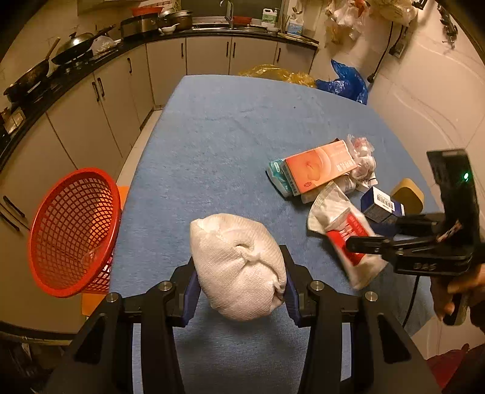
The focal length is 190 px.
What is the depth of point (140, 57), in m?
0.978
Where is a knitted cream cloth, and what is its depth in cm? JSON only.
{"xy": [238, 259], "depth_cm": 8.4}
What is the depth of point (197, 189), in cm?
23.3
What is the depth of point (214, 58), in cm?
118.2
